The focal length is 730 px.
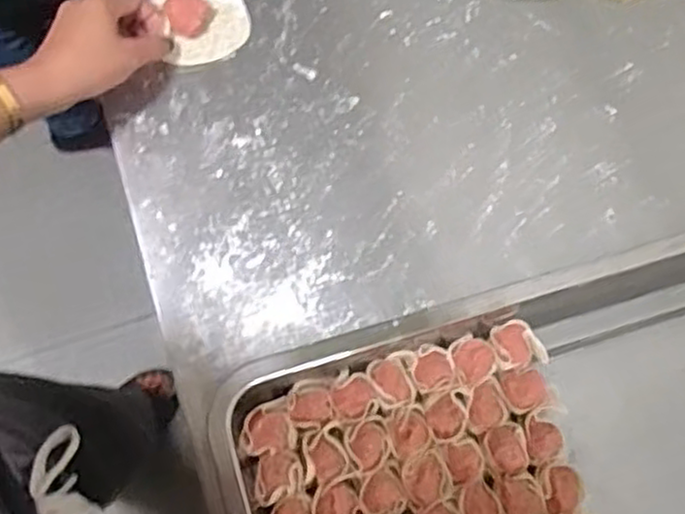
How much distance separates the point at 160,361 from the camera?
1.29 m

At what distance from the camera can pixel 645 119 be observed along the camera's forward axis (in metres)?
0.58

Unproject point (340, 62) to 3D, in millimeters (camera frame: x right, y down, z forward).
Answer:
(-2, -160, 587)

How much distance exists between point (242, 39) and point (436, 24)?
0.16m

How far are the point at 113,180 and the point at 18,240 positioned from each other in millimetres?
199

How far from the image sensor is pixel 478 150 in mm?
569

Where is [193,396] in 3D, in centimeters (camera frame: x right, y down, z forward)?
(-10.3, 9.5, 51.7)

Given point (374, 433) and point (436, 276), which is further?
point (436, 276)

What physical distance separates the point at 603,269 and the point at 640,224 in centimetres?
8.7

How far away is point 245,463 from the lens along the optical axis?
486mm

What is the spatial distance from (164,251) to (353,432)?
0.19 meters

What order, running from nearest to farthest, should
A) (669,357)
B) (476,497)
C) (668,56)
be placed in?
(476,497), (669,357), (668,56)

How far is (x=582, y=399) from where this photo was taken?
20.53 inches

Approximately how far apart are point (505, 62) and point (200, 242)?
0.29 meters

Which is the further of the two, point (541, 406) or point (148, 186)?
point (148, 186)

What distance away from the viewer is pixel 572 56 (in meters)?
0.59

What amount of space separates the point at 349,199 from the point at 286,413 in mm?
166

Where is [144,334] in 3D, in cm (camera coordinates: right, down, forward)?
(-34.8, 13.2, 130.7)

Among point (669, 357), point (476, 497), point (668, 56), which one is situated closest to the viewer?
point (476, 497)

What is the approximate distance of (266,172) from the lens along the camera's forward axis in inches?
21.97

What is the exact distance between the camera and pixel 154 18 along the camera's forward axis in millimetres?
572

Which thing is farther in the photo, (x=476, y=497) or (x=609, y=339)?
(x=609, y=339)

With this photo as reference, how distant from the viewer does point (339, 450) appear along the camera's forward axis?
18.75 inches
